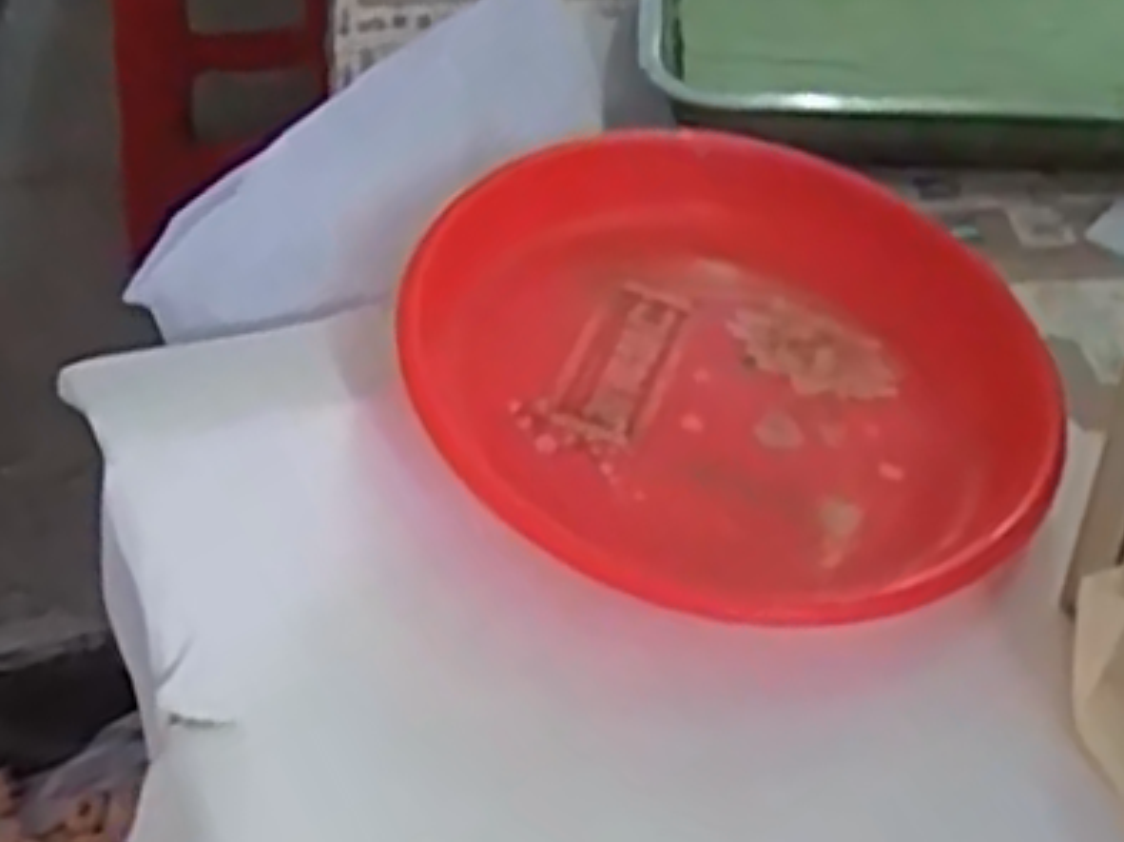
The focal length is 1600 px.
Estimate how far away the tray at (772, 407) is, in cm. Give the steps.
Endpoints: (404, 377), (1060, 377)
Actual span ≈ 24.0 cm
Span in pixels = 1060 - 404 = 656 px
Depth = focal length * actual span / span in pixels = 1600 * 24.0 / 656 = 58.5 cm
